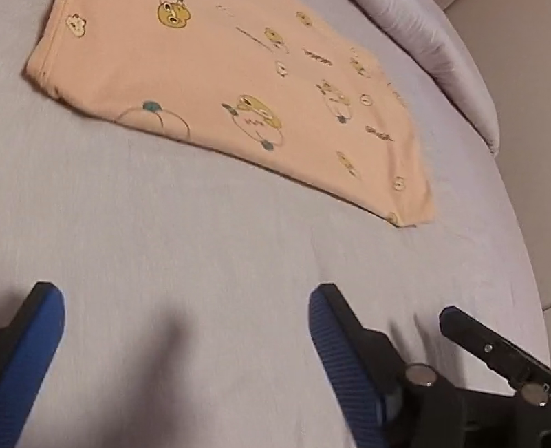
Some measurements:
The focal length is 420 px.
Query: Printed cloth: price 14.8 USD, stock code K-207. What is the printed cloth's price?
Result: 14.8 USD
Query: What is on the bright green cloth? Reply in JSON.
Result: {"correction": "The cloth is peach, not green", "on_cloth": "small cartoon prints"}
Query: Does pixel (119, 413) or pixel (468, 133) sit farther from the camera?
Result: pixel (468, 133)
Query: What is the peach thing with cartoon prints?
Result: A piece of printed fabric, perhaps a garment
Query: What's the length of the vector from the peach garment seen at (225, 76) to pixel (478, 208)? (Unit: centimeters)
Result: 50.9 cm
Query: Which object, the peach garment seen at (225, 76) or pixel (478, 208), has more distance to the camera?
Result: pixel (478, 208)
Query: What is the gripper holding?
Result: The gripper doesn't appear to be holding anything.
